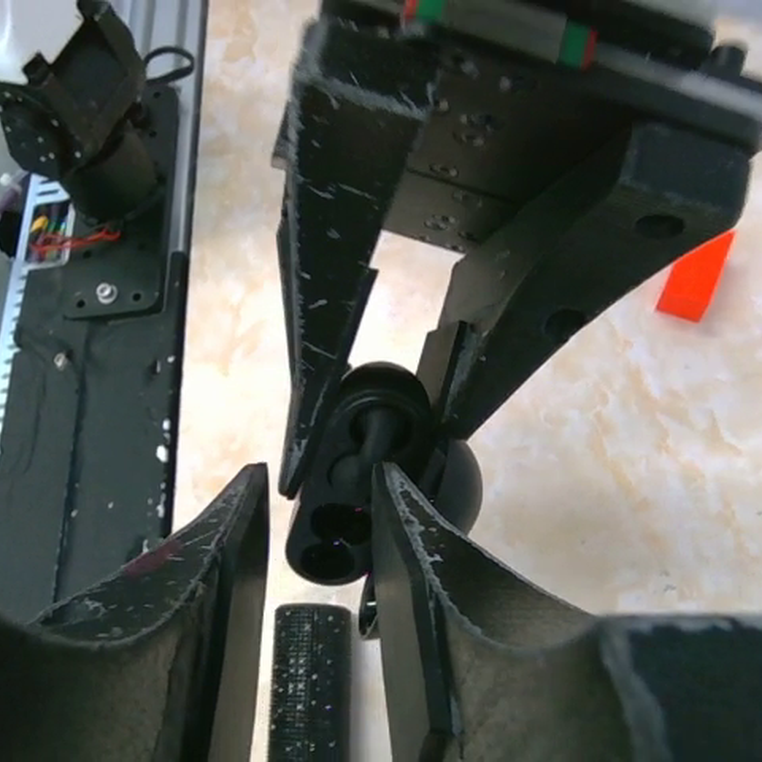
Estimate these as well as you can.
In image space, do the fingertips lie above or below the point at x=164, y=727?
In the photo, the fingertips are above the point at x=164, y=727.
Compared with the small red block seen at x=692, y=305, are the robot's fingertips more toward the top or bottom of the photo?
The robot's fingertips are nearer the bottom of the photo than the small red block seen at x=692, y=305.
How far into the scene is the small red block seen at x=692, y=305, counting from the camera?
It's roughly 0.378m from the lens.
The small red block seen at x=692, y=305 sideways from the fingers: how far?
Maybe 0.200m to the right.
